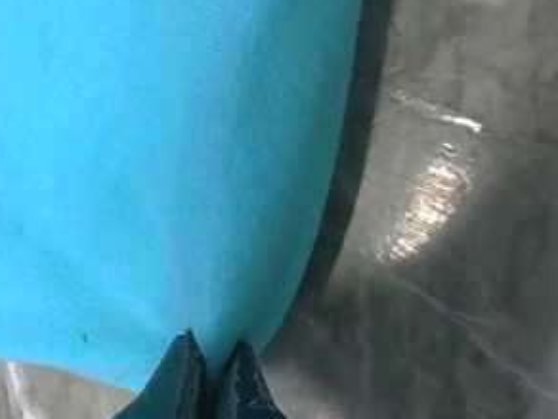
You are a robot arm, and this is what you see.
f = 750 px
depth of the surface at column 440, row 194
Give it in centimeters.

Depth: 14.5 centimeters.

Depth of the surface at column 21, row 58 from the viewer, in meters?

It's roughly 0.173 meters from the lens.

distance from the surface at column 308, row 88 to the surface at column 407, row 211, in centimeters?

Looks like 3.1 centimeters.

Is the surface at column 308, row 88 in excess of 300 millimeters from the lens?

No.

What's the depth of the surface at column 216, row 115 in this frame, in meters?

The depth is 0.150 meters.

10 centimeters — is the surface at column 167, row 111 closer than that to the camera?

No.

